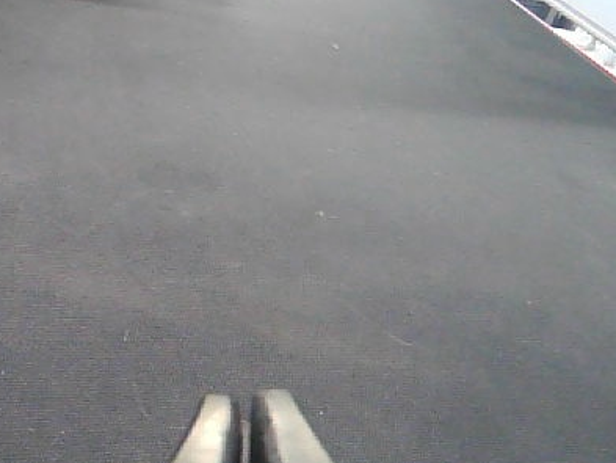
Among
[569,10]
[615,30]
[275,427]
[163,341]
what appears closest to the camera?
[275,427]

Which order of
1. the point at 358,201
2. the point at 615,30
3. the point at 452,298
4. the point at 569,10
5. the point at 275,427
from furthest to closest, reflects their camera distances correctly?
1. the point at 569,10
2. the point at 615,30
3. the point at 358,201
4. the point at 452,298
5. the point at 275,427

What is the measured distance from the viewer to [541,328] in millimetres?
600

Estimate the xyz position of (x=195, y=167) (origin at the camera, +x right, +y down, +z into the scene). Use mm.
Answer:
(-95, -55, 651)

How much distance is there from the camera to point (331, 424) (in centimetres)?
45.3

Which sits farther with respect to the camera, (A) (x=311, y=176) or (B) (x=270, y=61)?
(B) (x=270, y=61)

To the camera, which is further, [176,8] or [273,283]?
[176,8]

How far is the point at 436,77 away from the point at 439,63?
0.177 ft

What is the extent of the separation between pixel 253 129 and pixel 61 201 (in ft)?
0.780

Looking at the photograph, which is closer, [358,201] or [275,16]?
[358,201]

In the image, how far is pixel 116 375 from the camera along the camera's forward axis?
1.419ft

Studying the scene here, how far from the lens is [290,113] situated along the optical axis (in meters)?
0.794

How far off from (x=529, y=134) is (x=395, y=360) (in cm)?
49.7

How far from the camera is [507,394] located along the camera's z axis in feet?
1.713

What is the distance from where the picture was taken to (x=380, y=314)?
21.83 inches

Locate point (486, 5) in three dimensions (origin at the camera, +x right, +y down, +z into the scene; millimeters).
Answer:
(300, -382, 1356)

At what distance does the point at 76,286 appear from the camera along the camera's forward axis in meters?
0.483

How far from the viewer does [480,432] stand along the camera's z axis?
48.5 centimetres

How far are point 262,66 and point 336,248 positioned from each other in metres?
0.344

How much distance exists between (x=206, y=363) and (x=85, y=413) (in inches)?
3.30

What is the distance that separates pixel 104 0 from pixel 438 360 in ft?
2.027

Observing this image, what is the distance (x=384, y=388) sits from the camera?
0.491 meters

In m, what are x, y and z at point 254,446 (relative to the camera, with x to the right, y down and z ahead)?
(-0.007, 0.028, 0.101)
